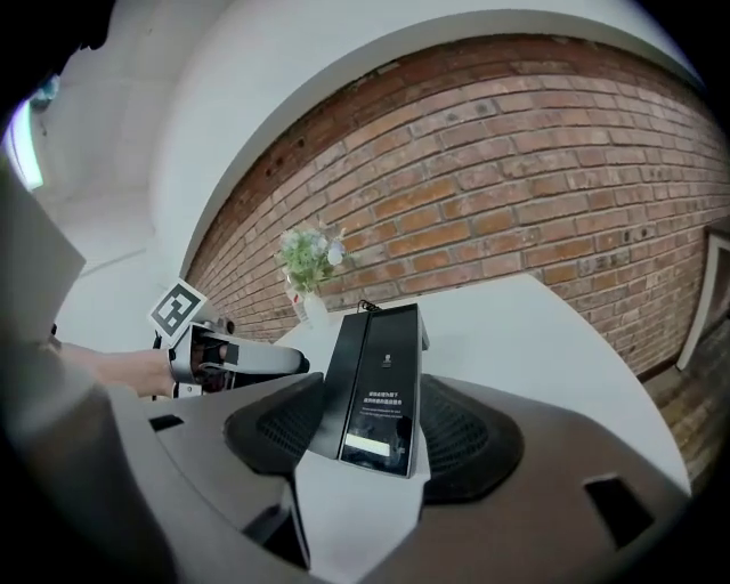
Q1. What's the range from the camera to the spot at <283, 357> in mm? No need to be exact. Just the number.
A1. 160

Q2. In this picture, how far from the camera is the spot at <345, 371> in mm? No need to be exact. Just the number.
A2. 201

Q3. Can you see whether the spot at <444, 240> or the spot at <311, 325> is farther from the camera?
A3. spot at <311, 325>

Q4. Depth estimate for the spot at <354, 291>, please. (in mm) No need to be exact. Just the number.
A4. 609

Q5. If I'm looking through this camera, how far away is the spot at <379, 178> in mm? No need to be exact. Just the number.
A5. 439

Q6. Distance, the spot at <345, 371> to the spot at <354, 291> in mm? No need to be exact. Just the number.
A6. 420

